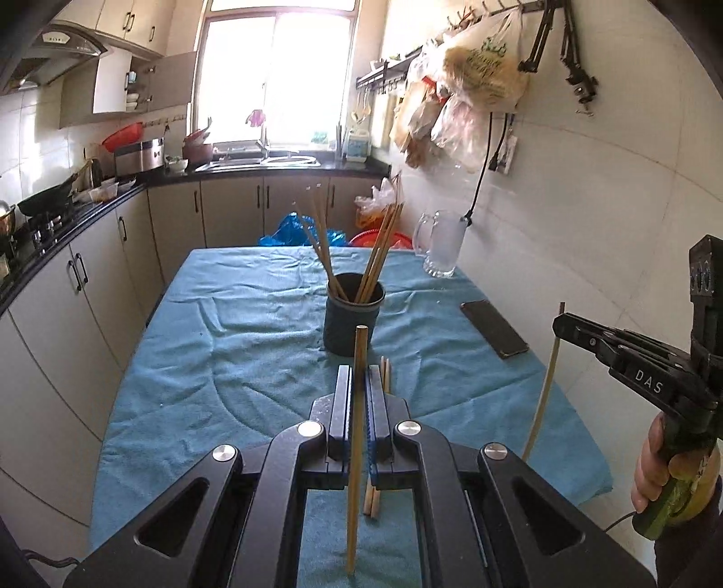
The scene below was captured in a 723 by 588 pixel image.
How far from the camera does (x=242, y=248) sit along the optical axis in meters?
0.653

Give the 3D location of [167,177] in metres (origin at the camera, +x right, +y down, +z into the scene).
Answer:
(-1.094, -0.704, 1.191)

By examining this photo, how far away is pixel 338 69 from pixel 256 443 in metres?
2.252

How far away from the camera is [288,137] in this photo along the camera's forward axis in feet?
5.762

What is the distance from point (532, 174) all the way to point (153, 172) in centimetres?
180.9

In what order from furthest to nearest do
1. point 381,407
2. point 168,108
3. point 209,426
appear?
point 168,108, point 209,426, point 381,407

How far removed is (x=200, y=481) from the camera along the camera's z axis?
0.052m

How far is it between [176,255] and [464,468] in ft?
6.050

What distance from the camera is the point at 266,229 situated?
1517mm

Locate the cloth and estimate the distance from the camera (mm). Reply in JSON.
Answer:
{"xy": [235, 343], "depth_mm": 397}

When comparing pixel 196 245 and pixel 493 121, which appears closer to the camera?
pixel 493 121

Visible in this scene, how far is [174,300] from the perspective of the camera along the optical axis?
0.454 m

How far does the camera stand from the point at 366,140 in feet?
5.574

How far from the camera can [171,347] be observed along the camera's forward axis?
14.23 inches

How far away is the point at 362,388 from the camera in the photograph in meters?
0.114

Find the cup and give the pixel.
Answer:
[349, 323]

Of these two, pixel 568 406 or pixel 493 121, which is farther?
pixel 493 121

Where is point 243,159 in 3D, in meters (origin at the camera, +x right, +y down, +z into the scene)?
(-0.775, -0.950, 1.577)

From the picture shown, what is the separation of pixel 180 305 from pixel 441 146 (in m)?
0.824
